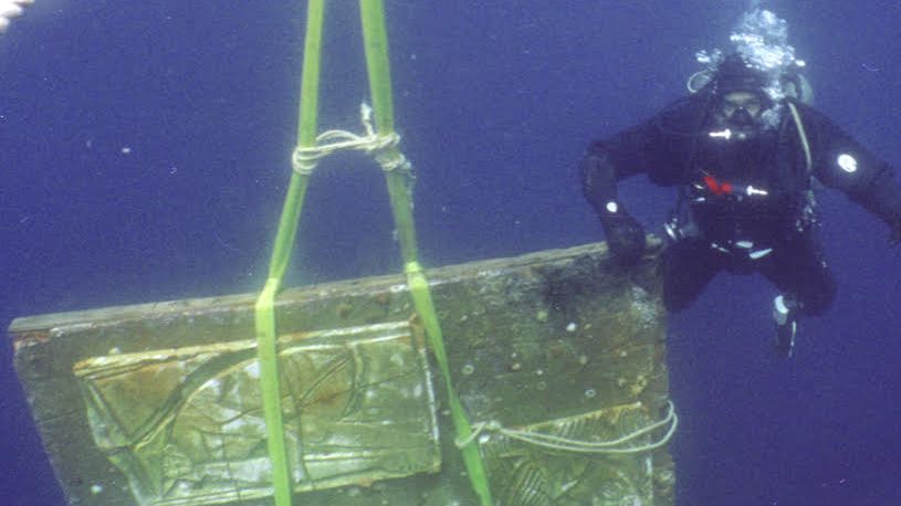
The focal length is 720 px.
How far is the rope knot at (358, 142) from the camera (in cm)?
225.4
